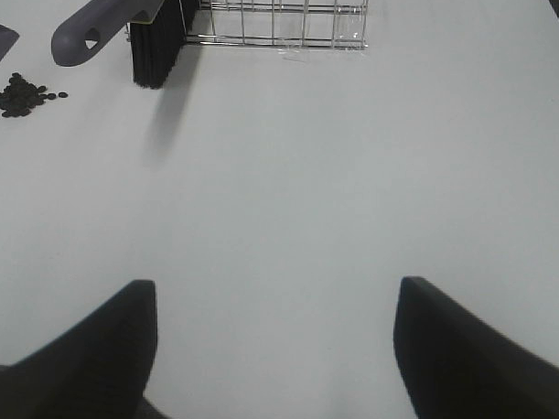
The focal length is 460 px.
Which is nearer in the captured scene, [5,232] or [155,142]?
[5,232]

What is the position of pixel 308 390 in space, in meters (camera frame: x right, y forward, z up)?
(0.020, 0.327, -0.126)

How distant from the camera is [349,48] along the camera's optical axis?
560 mm

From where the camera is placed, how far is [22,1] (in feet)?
2.04

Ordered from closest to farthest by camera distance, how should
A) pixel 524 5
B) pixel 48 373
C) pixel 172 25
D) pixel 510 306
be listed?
pixel 48 373 < pixel 510 306 < pixel 172 25 < pixel 524 5

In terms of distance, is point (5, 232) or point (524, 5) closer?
point (5, 232)

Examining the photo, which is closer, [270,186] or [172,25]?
[270,186]

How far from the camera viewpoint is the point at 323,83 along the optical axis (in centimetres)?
52.1

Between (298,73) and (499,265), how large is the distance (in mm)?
299

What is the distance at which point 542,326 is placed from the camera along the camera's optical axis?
13.92 inches

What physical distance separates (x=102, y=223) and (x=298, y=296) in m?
0.19

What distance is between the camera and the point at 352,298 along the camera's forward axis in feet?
1.20

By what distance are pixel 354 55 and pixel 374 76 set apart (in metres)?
0.04

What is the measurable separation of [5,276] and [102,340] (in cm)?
34.9

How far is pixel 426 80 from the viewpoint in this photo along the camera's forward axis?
20.46 inches

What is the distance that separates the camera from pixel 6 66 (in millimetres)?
541

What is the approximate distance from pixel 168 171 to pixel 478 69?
0.37 meters

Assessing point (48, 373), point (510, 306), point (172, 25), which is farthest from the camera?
point (172, 25)

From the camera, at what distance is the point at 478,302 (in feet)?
1.19

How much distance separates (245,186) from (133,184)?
0.11 metres

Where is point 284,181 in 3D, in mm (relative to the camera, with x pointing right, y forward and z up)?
(4, 435, 27)

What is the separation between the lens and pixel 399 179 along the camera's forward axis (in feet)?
1.43

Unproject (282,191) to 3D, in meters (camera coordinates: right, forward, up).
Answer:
(0.003, 0.429, 0.017)
